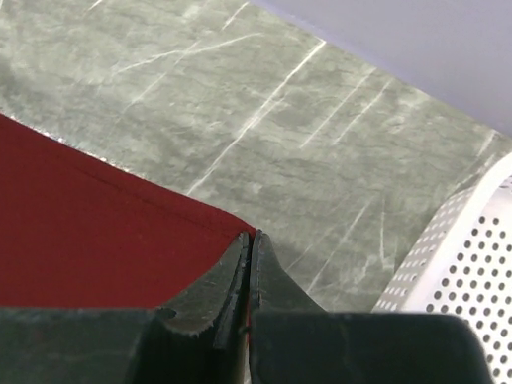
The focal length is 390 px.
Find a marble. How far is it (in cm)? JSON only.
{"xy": [134, 61], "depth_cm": 29.3}
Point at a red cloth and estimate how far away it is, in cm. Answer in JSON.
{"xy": [48, 226], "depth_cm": 27.2}
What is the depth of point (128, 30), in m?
0.294
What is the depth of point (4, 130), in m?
0.274
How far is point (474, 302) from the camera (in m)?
0.308
